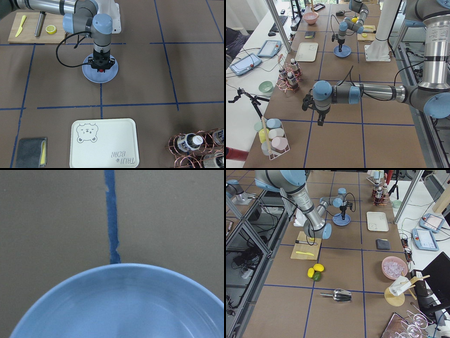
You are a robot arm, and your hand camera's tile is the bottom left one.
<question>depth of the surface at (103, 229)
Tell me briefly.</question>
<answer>Somewhere near 18.5 centimetres.</answer>
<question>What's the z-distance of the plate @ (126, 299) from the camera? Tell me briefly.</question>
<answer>17.8 centimetres, roughly.</answer>
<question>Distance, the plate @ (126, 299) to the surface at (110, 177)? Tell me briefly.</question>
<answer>Around 11.5 centimetres, point to point.</answer>
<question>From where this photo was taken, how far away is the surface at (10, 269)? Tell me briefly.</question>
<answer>17.7 centimetres.</answer>
